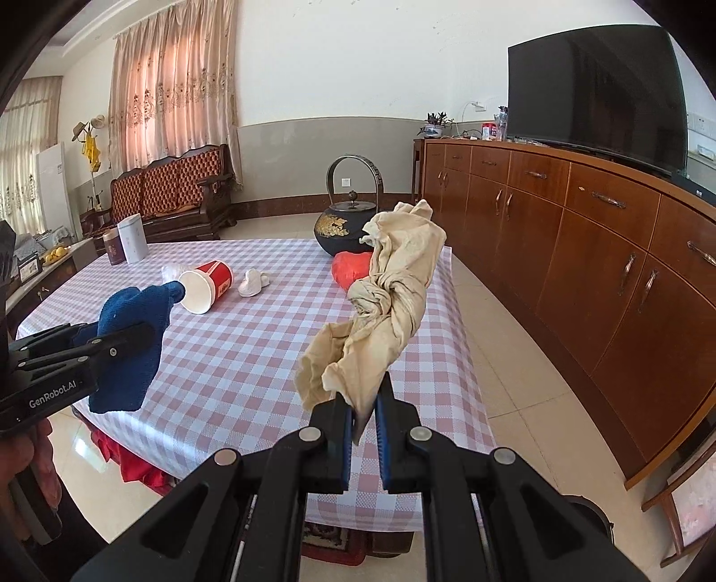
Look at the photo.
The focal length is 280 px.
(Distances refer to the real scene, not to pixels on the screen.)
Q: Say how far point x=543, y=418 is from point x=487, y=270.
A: ~842 mm
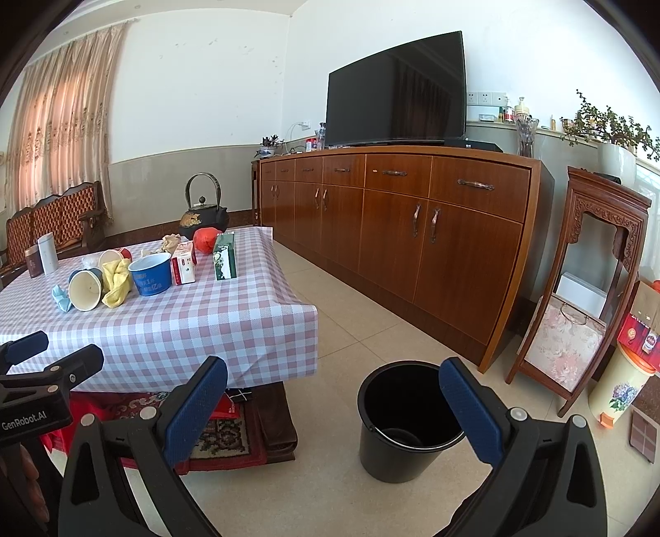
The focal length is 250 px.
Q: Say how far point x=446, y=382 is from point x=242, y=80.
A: ~3263 mm
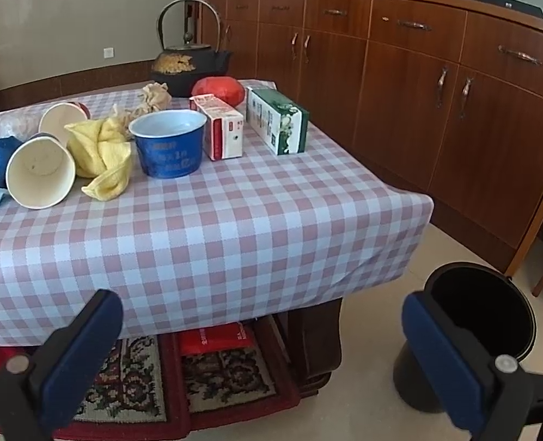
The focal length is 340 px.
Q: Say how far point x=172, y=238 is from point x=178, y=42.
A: ~2794 mm
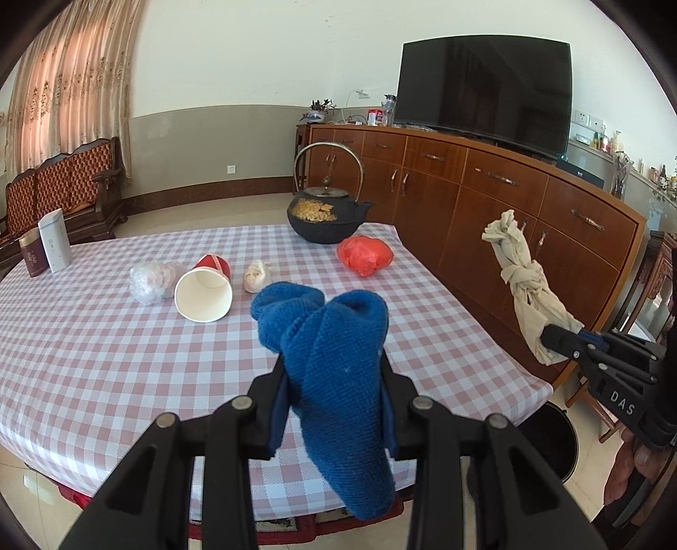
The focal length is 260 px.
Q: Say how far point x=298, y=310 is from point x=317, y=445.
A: ~54 mm
